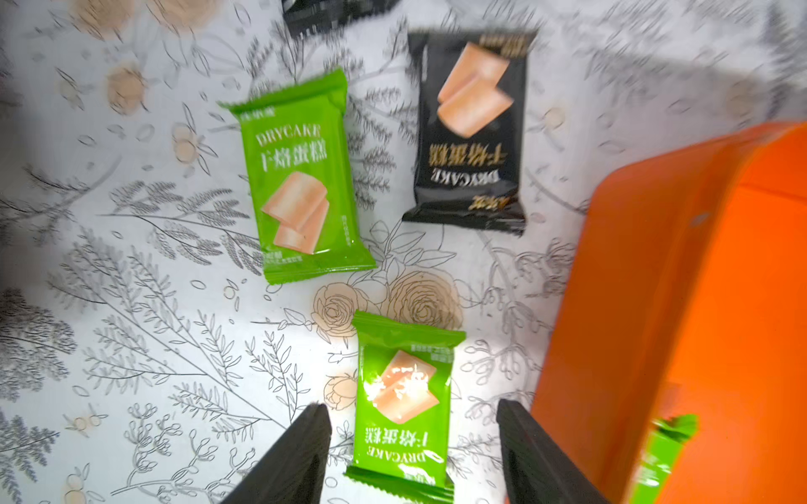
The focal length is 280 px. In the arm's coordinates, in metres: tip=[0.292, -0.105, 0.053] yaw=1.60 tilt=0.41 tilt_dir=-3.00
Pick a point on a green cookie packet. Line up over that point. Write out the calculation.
Green cookie packet: at (404, 352)
Spot straight below the gripper: (412, 369)
Gap right in the picture ≈ -0.004 m
Gap up in the picture ≈ 0.007 m
Picture right, in the arm's axes = (cos(yaw), sin(yaw)) = (cos(1.60), sin(1.60)) = (-0.029, 1.000)
Picture up, in the arm's axes = (-sin(yaw), cos(yaw)) = (-1.000, -0.029)
Move = gap right * picture right + gap up * picture up = -0.004 * (-0.029, 1.000) + 0.007 * (-1.000, -0.029) = (-0.007, -0.004) m
New position = tip + move = (0.292, -0.105) + (-0.007, -0.004) = (0.285, -0.109) m
Length of the move = sqrt((-0.007)^2 + (-0.004)^2) = 0.008 m
Lined up before the move (within 0.02 m)? 0.008 < 0.02, so yes
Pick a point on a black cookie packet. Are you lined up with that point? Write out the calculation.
Black cookie packet: at (472, 65)
Spot straight below the gripper: (412, 369)
Gap right in the picture ≈ 0.024 m
Gap up in the picture ≈ 0.119 m
Picture right, in the arm's axes = (cos(yaw), sin(yaw)) = (cos(1.60), sin(1.60)) = (-0.029, 1.000)
Picture up, in the arm's axes = (-sin(yaw), cos(yaw)) = (-1.000, -0.029)
Move = gap right * picture right + gap up * picture up = 0.024 * (-0.029, 1.000) + 0.119 * (-1.000, -0.029) = (-0.120, 0.021) m
New position = tip + move = (0.292, -0.105) + (-0.120, 0.021) = (0.172, -0.084) m
Length of the move = sqrt((-0.120)^2 + 0.021^2) = 0.122 m
Lined up (within 0.02 m)? 0.122 >= 0.02, so no
